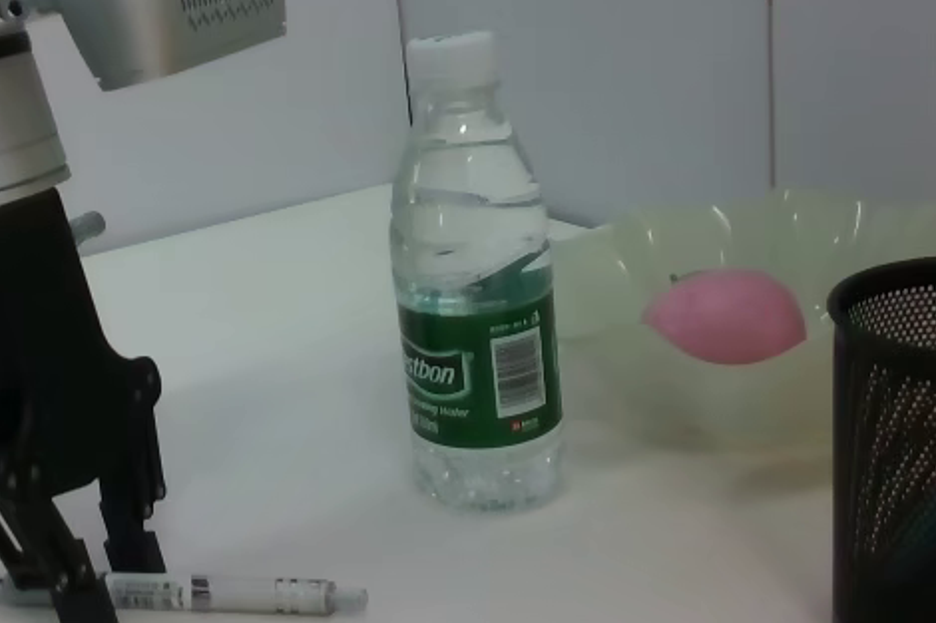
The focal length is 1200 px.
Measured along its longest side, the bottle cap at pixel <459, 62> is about 1.2 inches.
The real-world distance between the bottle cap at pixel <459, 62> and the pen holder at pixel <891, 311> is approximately 6.3 inches.
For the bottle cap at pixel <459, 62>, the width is 0.7 inches.
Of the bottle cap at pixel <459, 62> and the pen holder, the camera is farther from the bottle cap.
